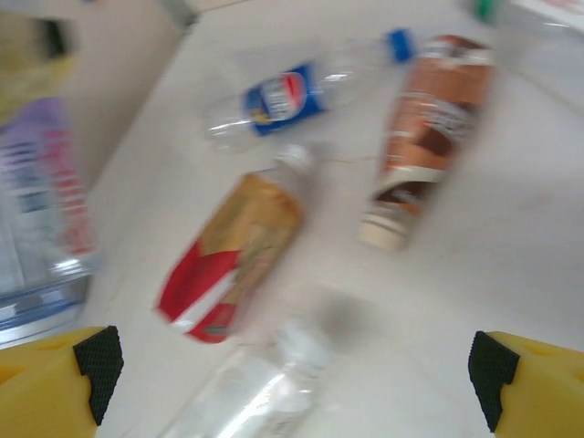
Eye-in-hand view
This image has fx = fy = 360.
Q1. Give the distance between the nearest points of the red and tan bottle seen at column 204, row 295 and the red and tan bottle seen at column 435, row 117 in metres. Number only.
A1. 0.06

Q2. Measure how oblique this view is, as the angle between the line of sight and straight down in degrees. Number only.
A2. 40

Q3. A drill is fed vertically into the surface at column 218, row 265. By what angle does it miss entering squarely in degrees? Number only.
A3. 21

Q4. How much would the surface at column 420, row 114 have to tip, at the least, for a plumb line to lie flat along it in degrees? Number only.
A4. 78

